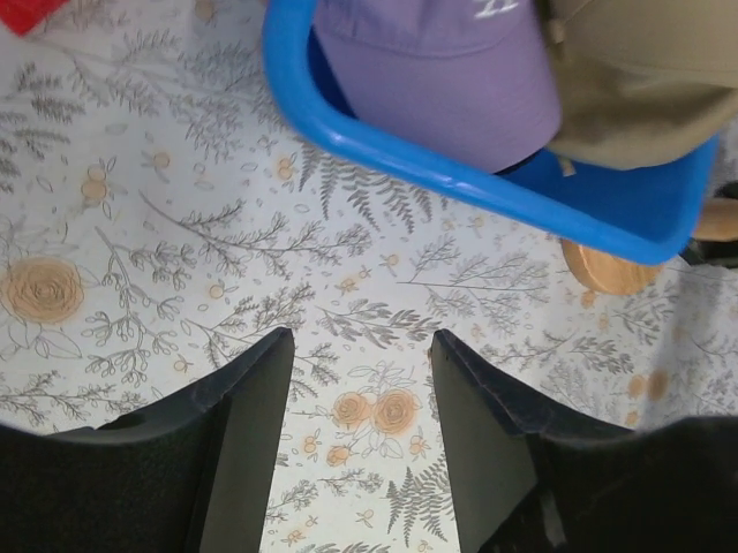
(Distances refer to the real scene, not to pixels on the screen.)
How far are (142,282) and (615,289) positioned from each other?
16.90 inches

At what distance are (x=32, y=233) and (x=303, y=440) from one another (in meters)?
0.23

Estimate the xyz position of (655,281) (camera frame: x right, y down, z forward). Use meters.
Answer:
(0.323, -0.002, 0.506)

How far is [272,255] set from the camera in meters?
0.32

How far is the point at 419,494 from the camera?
39.8 centimetres

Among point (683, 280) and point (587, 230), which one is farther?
point (683, 280)

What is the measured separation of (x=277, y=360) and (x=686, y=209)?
1.028 feet

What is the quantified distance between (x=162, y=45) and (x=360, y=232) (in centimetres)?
17.5

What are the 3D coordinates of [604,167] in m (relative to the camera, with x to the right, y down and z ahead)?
(0.180, -0.089, 0.344)

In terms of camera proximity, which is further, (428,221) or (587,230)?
(428,221)

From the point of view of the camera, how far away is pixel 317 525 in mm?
358

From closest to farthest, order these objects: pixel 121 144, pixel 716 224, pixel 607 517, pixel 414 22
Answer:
pixel 607 517 → pixel 414 22 → pixel 121 144 → pixel 716 224

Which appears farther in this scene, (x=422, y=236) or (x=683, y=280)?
(x=683, y=280)

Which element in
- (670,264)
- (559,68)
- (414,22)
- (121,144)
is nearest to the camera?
(414,22)

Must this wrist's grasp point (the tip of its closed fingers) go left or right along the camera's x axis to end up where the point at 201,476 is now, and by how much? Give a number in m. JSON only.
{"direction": "left", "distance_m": 0.024}

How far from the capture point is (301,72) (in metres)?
0.18

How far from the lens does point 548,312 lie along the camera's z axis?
0.44m

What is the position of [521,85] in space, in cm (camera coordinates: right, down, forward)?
(9.4, -12.4, 27.9)

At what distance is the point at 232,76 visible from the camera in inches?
11.35

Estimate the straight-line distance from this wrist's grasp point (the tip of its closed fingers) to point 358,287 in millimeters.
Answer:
198

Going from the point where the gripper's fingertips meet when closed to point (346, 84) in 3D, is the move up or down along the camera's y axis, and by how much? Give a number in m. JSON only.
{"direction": "up", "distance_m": 0.136}

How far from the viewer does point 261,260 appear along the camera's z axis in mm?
312

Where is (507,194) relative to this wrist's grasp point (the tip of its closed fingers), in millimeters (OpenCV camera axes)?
(76, -66, 87)

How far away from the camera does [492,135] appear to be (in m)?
0.28

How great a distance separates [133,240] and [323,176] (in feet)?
0.43

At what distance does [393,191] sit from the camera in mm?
349

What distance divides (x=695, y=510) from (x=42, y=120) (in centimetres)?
32.0
